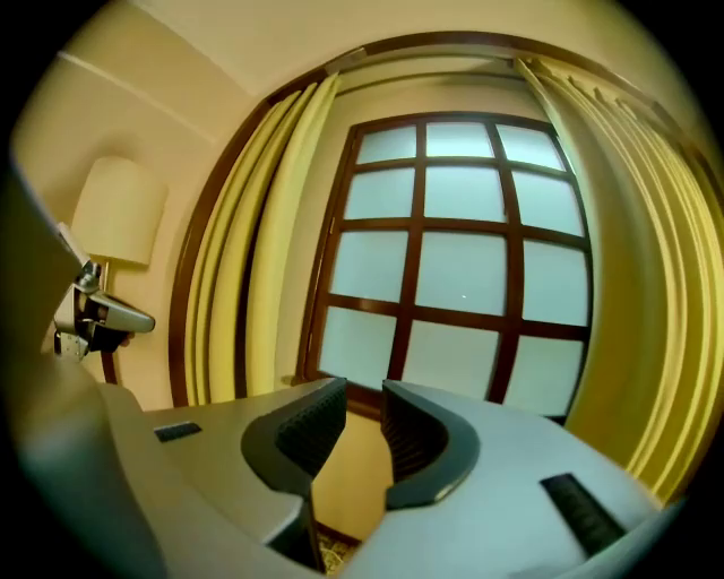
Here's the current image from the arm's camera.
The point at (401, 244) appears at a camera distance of 47.6 centimetres.
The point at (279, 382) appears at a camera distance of 53.8 centimetres.
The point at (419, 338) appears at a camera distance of 42.0 centimetres.
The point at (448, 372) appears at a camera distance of 37.8 centimetres.
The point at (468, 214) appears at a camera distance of 41.4 centimetres.
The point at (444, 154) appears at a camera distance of 46.5 centimetres.
